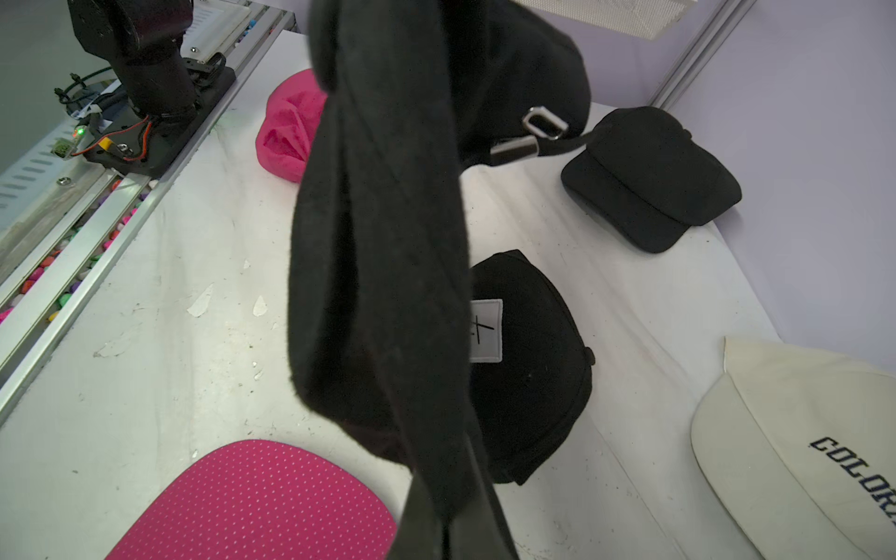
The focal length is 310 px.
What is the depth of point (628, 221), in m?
0.407
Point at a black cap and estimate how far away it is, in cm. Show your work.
Pixel: (658, 185)
Edges: (614, 226), (691, 136)
Apparent span = √((691 − 614)² + (226 − 136)²) = 118 px
True span ≈ 16.3 cm
Distance = focal length × true span / apparent span = 310 × 16.3 / 118 = 42.8 cm
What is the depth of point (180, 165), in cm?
34.4
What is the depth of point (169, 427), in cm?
22.3
